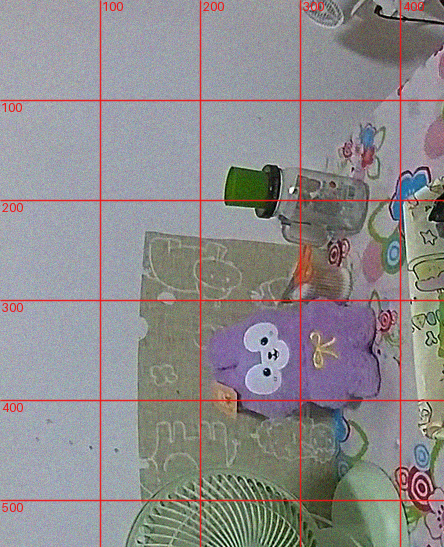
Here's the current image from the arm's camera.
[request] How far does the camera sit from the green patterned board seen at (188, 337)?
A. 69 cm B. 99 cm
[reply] A. 69 cm
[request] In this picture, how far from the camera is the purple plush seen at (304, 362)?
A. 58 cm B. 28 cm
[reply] A. 58 cm
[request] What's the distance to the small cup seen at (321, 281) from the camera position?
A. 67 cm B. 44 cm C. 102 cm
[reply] A. 67 cm
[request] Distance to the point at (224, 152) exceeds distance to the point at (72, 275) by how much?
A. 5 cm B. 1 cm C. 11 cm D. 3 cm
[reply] C. 11 cm
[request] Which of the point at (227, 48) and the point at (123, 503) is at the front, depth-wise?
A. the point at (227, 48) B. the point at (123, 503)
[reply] B. the point at (123, 503)
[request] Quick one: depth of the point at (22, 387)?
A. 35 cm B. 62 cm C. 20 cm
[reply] B. 62 cm
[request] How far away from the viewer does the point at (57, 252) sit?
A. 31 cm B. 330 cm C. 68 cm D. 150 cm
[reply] C. 68 cm
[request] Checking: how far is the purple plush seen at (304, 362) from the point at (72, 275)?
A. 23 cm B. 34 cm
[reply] B. 34 cm
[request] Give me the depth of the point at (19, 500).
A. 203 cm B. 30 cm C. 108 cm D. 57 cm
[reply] D. 57 cm
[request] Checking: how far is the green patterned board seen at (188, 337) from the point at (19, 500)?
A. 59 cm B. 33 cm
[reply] B. 33 cm
